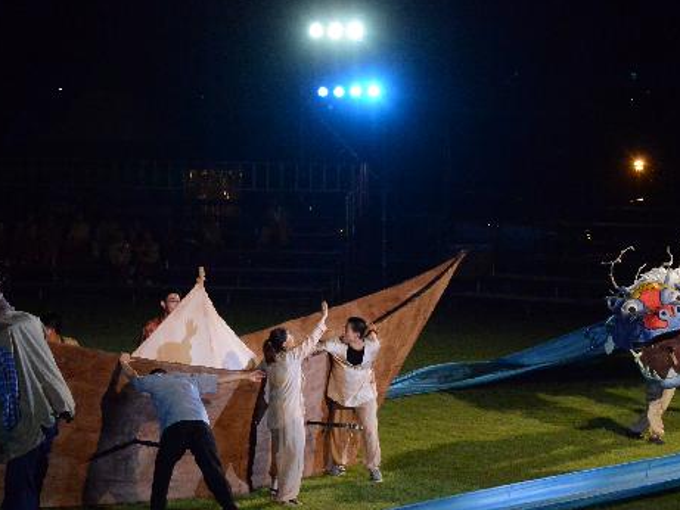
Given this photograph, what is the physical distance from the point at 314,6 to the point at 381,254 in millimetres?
10282

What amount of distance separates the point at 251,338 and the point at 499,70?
25665 millimetres

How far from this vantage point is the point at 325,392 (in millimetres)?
10550

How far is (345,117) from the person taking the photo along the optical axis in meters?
33.7

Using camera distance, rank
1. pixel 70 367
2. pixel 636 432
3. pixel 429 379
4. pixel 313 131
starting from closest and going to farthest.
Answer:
pixel 70 367, pixel 636 432, pixel 429 379, pixel 313 131

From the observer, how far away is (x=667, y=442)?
12.3 meters

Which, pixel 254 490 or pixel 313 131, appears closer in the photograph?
pixel 254 490

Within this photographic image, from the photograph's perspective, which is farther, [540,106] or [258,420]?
[540,106]

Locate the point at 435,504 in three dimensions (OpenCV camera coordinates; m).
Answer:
(0.67, 1.74, 8.91)

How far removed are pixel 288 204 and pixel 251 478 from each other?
65.1ft

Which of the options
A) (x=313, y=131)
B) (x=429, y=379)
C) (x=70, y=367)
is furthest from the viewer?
(x=313, y=131)

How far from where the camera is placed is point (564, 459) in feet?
38.0

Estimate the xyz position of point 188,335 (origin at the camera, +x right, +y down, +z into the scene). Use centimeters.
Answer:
(-126, 67, 1066)

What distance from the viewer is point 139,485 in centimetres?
959

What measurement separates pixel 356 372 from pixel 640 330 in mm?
3174

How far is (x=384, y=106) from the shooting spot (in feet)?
98.1

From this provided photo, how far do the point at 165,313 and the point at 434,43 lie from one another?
2566cm

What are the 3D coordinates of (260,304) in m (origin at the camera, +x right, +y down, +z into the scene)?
(-1.54, 0.96, 24.92)

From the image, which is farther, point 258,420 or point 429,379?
point 429,379

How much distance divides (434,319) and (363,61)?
8206 mm

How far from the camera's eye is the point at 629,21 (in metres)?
35.2

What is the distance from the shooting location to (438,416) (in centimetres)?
1368

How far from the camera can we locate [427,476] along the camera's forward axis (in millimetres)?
10798
